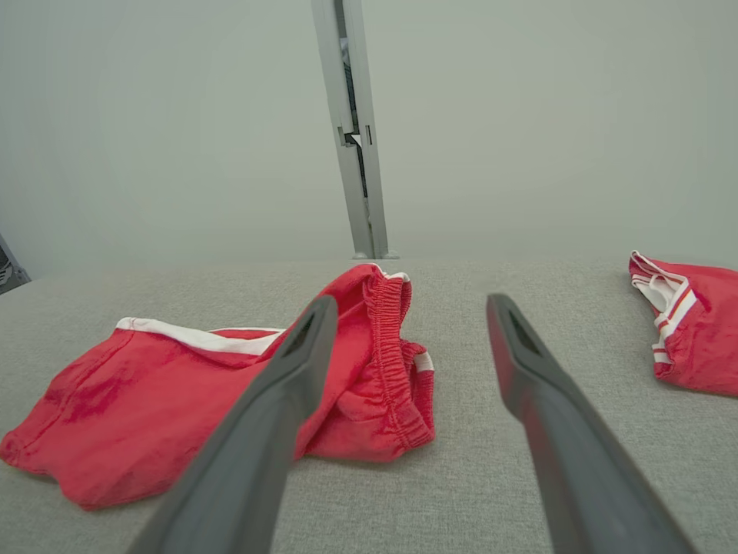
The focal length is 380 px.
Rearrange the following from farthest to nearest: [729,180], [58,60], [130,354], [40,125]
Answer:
[40,125], [58,60], [729,180], [130,354]

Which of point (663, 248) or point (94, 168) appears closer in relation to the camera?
point (663, 248)

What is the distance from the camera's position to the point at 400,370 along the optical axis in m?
0.241

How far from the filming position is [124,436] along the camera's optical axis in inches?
10.53

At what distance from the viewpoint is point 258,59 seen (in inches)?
27.39

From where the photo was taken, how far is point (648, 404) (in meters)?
0.252

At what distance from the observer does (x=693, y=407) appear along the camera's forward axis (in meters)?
0.245

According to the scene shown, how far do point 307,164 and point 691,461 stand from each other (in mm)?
730

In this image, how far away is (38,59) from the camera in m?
0.781

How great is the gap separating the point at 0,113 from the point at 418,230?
3.173 feet

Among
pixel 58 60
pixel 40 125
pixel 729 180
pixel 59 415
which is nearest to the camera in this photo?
pixel 59 415

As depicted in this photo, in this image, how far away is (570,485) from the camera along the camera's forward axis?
5.9 cm

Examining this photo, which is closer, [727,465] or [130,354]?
[727,465]

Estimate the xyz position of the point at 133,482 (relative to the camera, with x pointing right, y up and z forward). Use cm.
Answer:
(-14.3, -12.5, 23.8)

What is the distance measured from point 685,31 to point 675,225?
33.3 cm

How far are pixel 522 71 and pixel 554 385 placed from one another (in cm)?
68.6

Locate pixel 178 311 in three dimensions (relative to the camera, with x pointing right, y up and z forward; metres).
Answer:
(-0.215, -0.039, 0.446)

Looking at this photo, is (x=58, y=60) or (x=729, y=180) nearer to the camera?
(x=729, y=180)

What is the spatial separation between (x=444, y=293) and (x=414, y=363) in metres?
0.142

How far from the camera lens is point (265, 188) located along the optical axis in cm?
82.0

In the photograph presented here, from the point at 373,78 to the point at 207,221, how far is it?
0.489 m

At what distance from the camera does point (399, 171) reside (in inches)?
29.16

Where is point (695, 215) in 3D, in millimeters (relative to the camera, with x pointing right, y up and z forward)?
(614, 115, 660)
